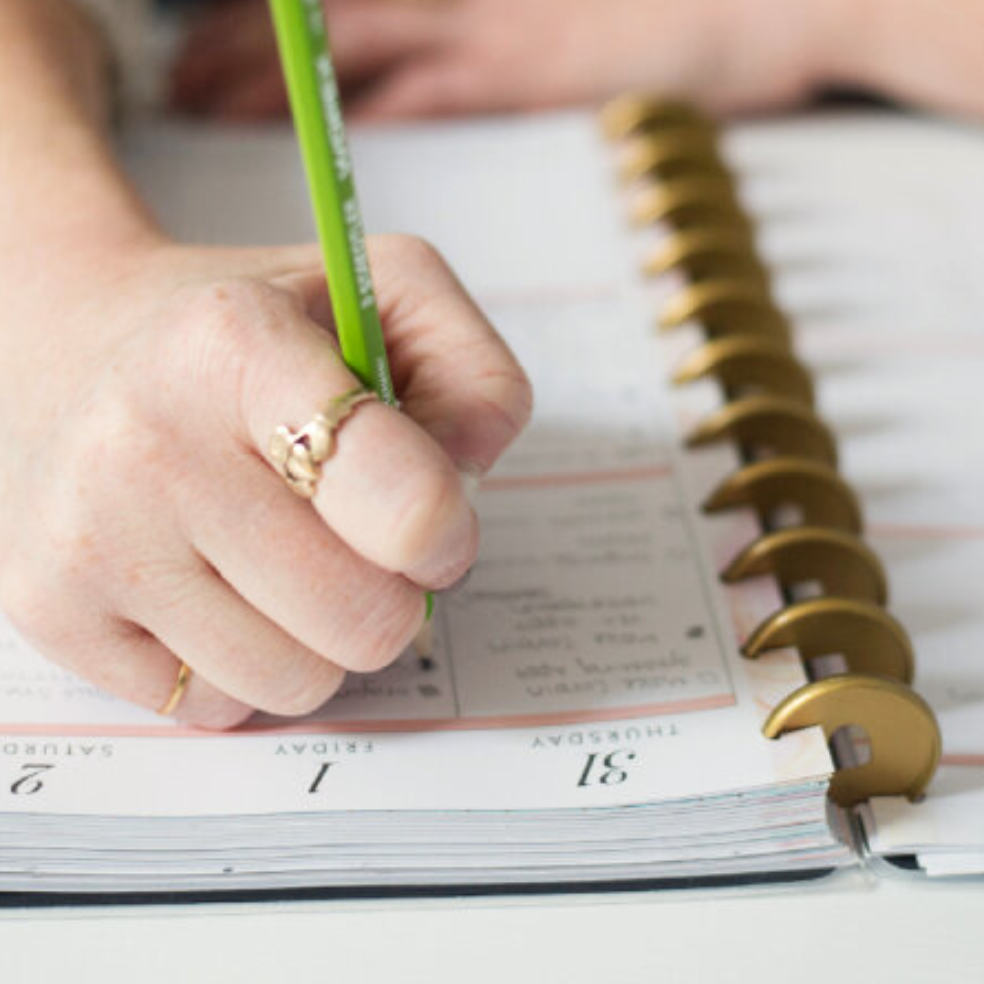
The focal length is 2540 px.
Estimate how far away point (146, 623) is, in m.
0.36
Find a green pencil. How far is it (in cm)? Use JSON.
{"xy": [318, 104], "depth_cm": 33.7}
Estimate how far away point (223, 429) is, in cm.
35.2
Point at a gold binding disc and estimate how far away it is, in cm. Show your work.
Position in the image: (879, 726)
Opposite edges: (790, 693), (936, 771)
Size in pixels = √((936 - 790)² + (771 - 693)²) = 166 px
True size ≈ 2.4 cm
Distance from the camera = focal length × true size / size in pixels = 2540 × 2.4 / 166 = 36.7 cm
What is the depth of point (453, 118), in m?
0.56
